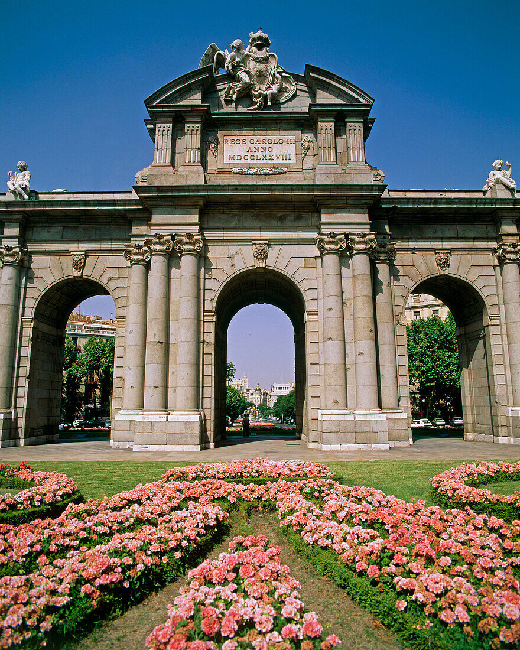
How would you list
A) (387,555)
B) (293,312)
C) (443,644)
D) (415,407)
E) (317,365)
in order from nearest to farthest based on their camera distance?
1. (443,644)
2. (387,555)
3. (317,365)
4. (293,312)
5. (415,407)

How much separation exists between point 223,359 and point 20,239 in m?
12.0

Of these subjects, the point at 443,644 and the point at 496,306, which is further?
the point at 496,306

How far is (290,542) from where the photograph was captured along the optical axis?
7.51 meters

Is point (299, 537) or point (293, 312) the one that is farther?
point (293, 312)

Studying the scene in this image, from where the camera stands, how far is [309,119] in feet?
67.8

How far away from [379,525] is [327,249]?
1363cm

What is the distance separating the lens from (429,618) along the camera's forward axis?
4.85 m

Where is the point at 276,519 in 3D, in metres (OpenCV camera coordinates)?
(0.34, 4.03, 8.74)

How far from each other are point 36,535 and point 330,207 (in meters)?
16.9

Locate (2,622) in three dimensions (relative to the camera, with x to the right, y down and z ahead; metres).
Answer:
(-2.72, 3.15, 4.46)

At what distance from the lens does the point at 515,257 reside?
21.0m

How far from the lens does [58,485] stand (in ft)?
30.3

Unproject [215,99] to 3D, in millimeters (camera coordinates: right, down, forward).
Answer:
(-2209, -11312, 21172)

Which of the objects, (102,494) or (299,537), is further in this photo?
(102,494)

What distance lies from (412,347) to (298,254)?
34.5m

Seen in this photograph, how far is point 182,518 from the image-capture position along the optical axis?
772cm

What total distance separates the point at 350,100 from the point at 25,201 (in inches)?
662

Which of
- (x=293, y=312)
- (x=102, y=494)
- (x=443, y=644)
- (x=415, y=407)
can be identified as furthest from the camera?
(x=415, y=407)

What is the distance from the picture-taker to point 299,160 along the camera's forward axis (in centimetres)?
2056

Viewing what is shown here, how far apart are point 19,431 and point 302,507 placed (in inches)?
687

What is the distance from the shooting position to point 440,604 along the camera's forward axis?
4906 millimetres

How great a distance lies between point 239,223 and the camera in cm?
2008
